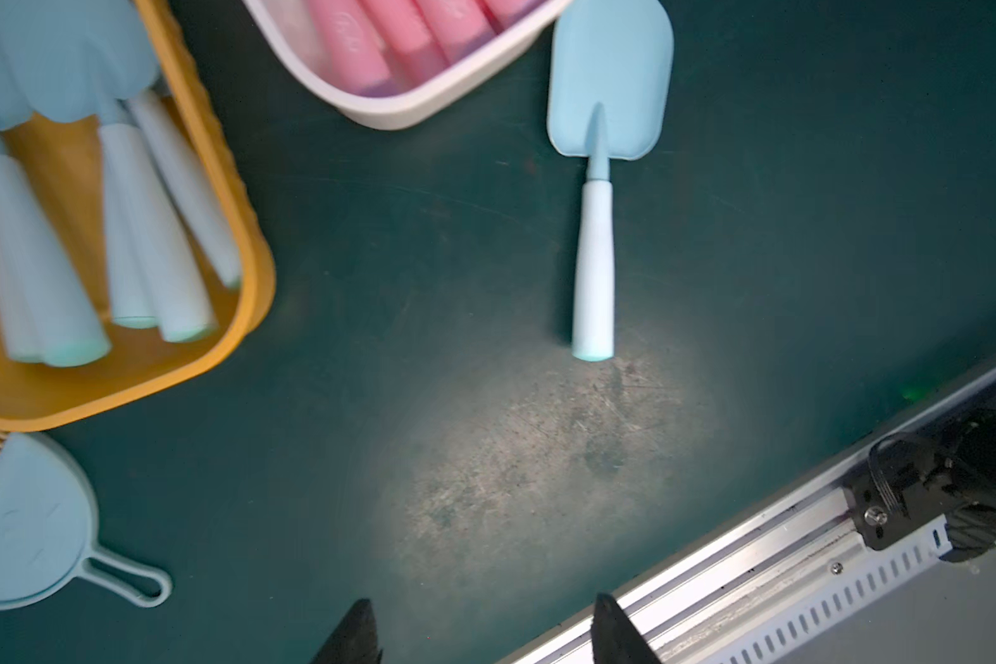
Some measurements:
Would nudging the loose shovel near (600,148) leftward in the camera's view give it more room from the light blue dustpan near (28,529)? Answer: No.
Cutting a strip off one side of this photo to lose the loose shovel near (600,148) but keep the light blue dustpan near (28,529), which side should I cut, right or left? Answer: Right.
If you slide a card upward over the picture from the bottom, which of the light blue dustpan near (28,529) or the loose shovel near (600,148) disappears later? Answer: The loose shovel.
